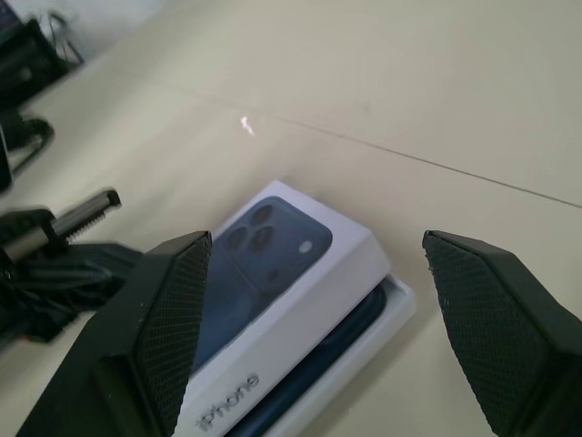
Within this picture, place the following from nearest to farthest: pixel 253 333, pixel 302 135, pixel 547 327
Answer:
1. pixel 547 327
2. pixel 253 333
3. pixel 302 135

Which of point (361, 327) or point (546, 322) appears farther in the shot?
point (361, 327)

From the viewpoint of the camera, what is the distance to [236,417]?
145 mm

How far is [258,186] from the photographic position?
27.3 cm

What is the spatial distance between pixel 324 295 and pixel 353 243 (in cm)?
2.5

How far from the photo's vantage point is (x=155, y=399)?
0.062m

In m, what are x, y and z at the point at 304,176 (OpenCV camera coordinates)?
(0.013, -0.030, 0.261)

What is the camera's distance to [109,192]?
0.700ft

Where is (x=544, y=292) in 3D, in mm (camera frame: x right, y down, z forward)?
(49, 14, 67)

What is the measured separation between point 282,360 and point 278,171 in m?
0.158

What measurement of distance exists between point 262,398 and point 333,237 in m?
0.075

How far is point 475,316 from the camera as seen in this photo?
0.251ft

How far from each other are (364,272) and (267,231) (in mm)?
57

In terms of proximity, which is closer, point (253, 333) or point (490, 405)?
point (490, 405)

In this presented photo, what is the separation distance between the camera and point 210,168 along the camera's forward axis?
314 millimetres

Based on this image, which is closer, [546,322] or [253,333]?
[546,322]

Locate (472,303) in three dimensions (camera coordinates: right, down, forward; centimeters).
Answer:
(4.1, 1.9, 7.8)

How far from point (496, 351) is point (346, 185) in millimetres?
175

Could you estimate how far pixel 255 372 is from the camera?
0.145 metres

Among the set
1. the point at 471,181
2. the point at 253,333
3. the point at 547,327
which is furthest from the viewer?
the point at 471,181

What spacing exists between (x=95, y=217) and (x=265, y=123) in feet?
0.574

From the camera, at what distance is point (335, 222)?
0.552 feet

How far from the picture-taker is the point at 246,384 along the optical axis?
0.145m
